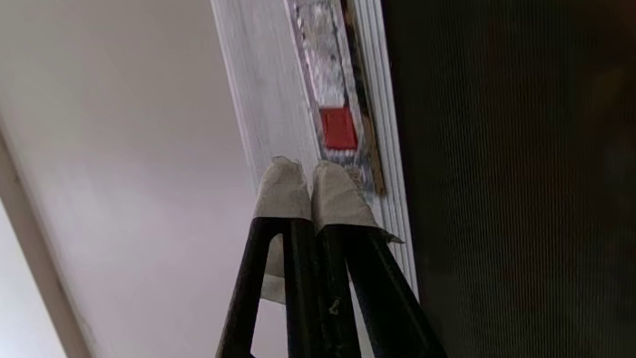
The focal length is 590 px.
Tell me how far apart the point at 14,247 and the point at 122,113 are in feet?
1.207

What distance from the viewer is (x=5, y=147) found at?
758 millimetres

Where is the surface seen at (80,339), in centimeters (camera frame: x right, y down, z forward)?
(-37.3, 25.1, 87.8)

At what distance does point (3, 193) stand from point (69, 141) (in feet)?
0.646

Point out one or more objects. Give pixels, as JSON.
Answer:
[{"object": "red latch", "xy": [339, 129]}, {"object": "door", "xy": [582, 193]}]

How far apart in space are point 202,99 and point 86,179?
0.249 meters

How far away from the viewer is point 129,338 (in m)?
0.791

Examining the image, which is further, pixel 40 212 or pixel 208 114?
pixel 40 212

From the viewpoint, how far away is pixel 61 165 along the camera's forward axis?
699 mm

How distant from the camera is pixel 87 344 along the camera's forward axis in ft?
2.878

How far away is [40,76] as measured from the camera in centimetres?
64.3

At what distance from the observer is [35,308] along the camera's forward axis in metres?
0.864

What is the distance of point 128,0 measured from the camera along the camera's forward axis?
0.515 metres

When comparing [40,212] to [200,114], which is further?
[40,212]

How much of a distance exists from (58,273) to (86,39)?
410 mm

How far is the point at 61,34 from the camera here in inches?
23.19

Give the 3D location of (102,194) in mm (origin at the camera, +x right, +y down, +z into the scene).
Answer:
(-257, 19, 676)
